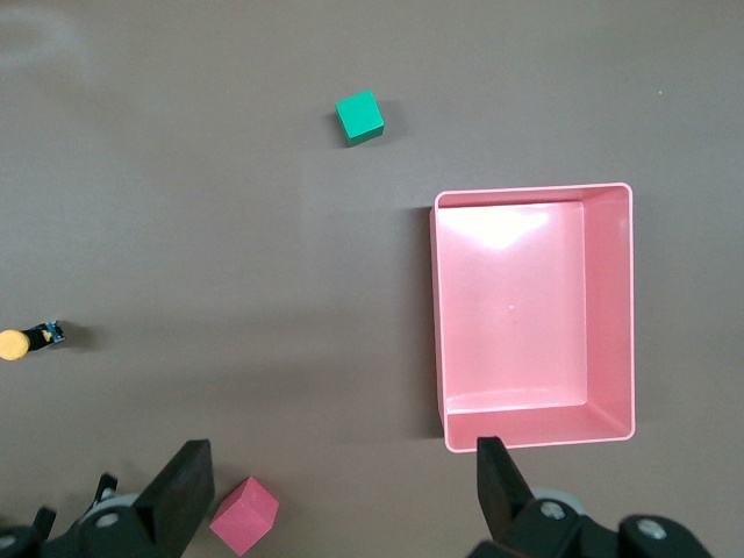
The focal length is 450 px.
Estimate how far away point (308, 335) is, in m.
0.64
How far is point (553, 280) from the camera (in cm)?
64.2
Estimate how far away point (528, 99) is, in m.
0.62
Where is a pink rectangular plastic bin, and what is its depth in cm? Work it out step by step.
Position in the image: (533, 262)
Endpoints: (530, 188), (540, 444)
Size in the image = √((540 - 530)² + (444 - 188)²) = 256 px
True size ≈ 32.8 cm
Distance from the camera = focal length · true size / size in the image = 450 · 32.8 / 256 = 57.7 cm
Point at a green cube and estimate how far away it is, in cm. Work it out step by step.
Position in the image: (360, 116)
Endpoints: (342, 124), (378, 110)
Size in the image = √((378 - 342)² + (124 - 110)²) = 39 px
True size ≈ 4.9 cm
Distance from the camera = focal length · true size / size in the image = 450 · 4.9 / 39 = 56.5 cm
